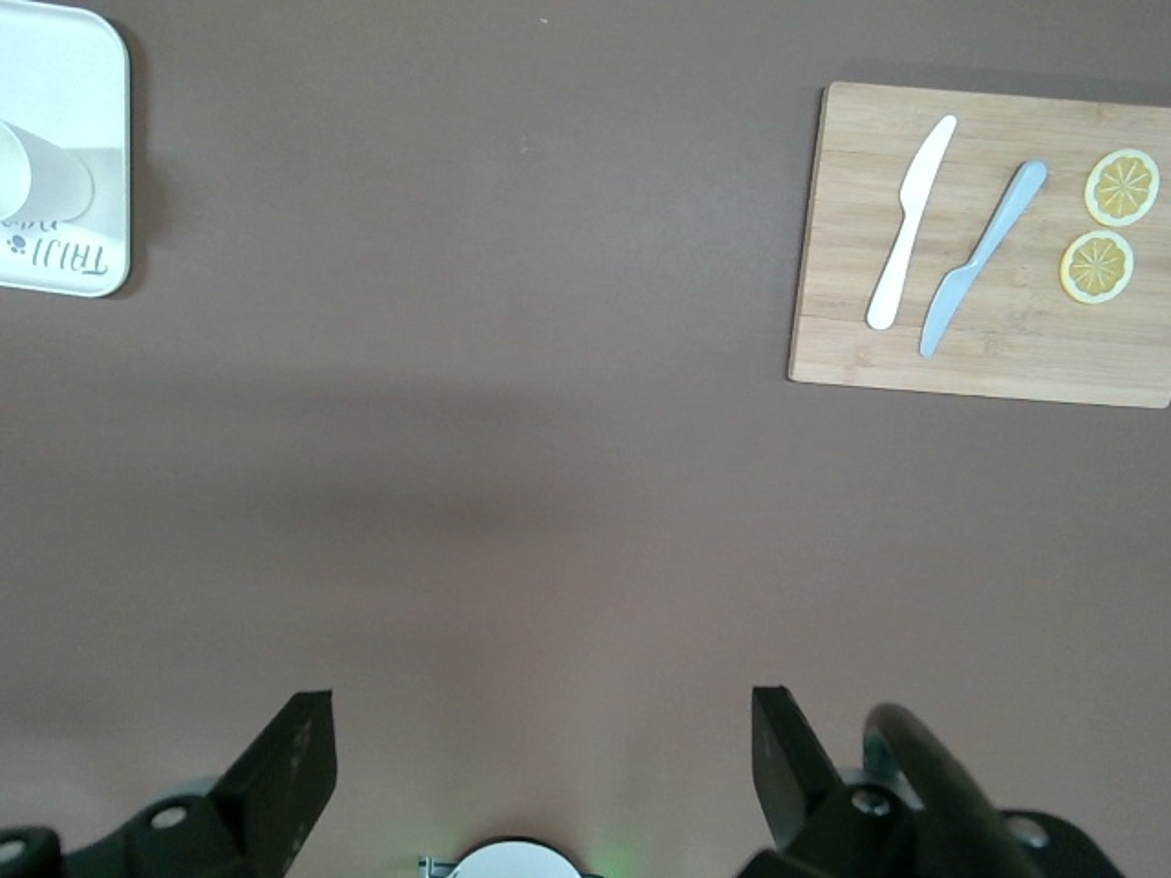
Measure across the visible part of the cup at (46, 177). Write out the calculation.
True size: about 5.8 cm
Edges: (46, 141), (46, 220)
Size in pixels = 220 - 141 = 79 px
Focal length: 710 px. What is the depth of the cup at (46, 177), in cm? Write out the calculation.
Distance from the camera = focal length * true size / size in pixels = 710 * 5.8 / 79 = 52.1 cm
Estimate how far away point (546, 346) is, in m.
0.611
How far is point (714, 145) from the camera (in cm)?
57.9
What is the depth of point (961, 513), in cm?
63.9
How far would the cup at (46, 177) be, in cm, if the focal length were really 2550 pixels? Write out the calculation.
Distance from the camera = focal length * true size / size in pixels = 2550 * 5.8 / 79 = 187.2 cm
